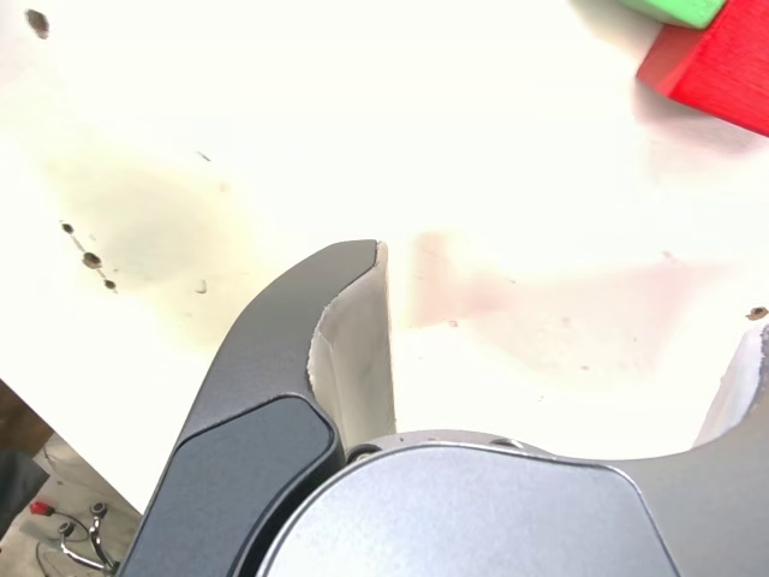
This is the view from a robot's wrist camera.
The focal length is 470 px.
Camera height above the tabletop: 194 mm
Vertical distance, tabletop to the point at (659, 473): 152 mm
